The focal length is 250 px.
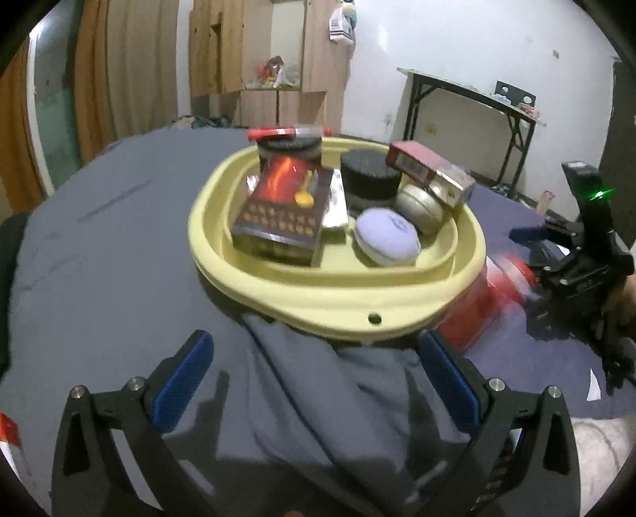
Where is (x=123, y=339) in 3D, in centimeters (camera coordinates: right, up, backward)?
(-15.7, -6.5, -14.6)

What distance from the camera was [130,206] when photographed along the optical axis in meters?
0.26

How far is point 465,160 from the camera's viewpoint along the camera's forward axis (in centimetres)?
168.0

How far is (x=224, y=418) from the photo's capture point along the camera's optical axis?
117 millimetres

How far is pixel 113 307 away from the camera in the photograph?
16.3cm

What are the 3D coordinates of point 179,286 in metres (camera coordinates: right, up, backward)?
(-0.114, -0.022, -0.183)

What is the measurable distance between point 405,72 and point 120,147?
1687mm

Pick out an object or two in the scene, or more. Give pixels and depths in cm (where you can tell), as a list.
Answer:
- glass door (55, 119)
- black-framed folding table (474, 95): 108.1 cm
- white wall (456, 35)
- grey sheet (119, 247): 20.7 cm

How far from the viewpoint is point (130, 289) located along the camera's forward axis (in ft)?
0.57

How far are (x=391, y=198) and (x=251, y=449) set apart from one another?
25.8cm

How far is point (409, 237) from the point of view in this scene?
0.685 ft

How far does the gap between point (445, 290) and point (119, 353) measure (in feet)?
0.85

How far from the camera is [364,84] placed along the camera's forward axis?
5.372ft

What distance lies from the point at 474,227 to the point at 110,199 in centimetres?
49.0

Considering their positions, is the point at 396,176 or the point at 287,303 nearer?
the point at 287,303

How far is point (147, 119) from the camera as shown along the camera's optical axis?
129.7 cm

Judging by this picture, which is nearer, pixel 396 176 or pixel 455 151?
pixel 396 176
